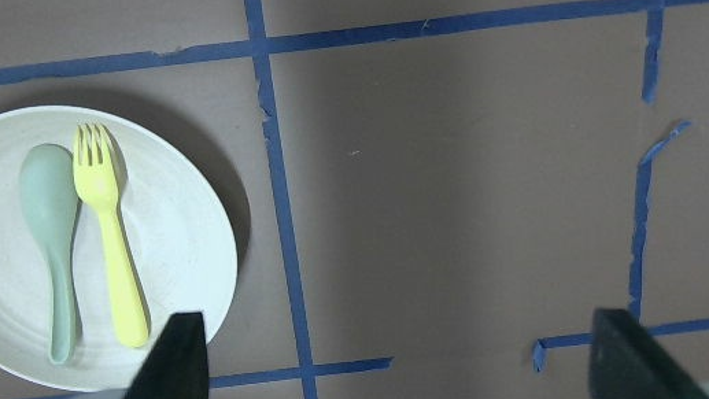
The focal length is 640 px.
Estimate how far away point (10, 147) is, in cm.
39.6
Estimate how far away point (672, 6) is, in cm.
38.2
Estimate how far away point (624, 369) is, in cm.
12.6
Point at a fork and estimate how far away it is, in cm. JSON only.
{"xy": [95, 173], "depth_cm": 38.7}
